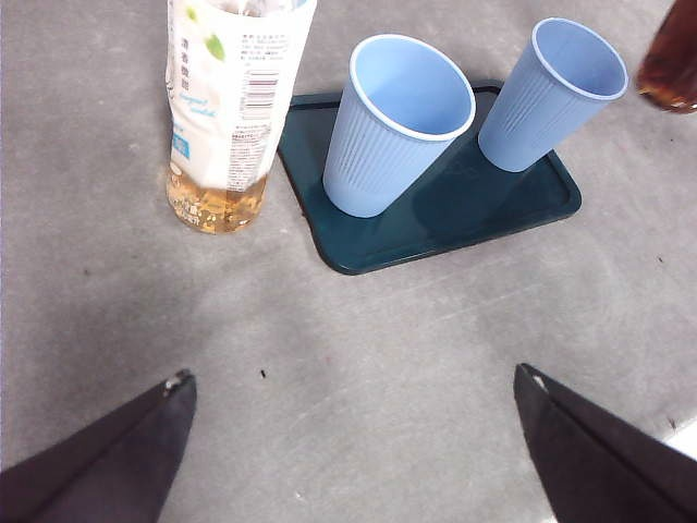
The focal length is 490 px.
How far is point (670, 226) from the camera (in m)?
0.520
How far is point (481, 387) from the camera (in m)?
0.365
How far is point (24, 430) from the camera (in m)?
0.268
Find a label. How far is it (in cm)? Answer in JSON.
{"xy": [233, 62], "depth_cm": 22.1}
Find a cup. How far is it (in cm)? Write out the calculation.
Location: (407, 100)
Endpoints: (323, 176), (443, 56)
Size in the image = sqrt((443 - 323)^2 + (176 - 56)^2) = 170 px
Real size ≈ 11.9 cm
Distance = focal length * real size / size in the image = 490 * 11.9 / 170 = 34.3 cm
